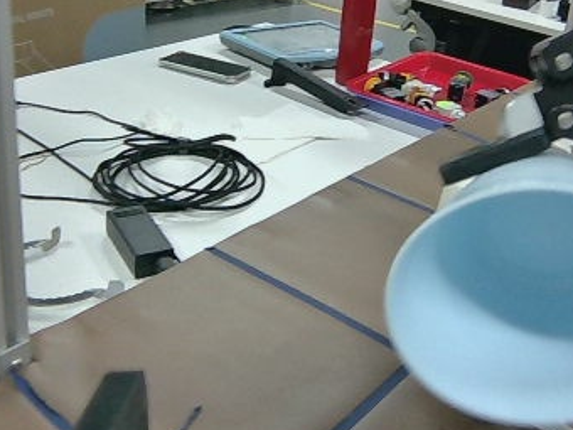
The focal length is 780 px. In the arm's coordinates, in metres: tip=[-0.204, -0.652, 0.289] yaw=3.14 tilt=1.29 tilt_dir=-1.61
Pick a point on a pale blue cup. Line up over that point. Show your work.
Pale blue cup: pixel (506, 262)
Where the gripper would land: below the image
Error right in the image ≈ 0.061 m
Error up in the image ≈ 0.130 m
Image right, in the arm's axes = (cos(yaw), sin(yaw)) = (cos(3.14), sin(3.14)) = (-1.000, 0.002)
Image up, in the arm's axes = (-sin(yaw), cos(yaw)) = (-0.002, -1.000)
Move = error right · image right + error up · image up = 0.061 · (-1.000, 0.002) + 0.130 · (-0.002, -1.000) = (-0.061, -0.130) m
Goal = tip + move = (-0.204, -0.652) + (-0.061, -0.130) = (-0.265, -0.782) m
Distance to move = √((-0.061)² + (-0.130)²) = 0.144 m
Lined up before the move (within 0.02 m)? 0.144 ≥ 0.02, so no
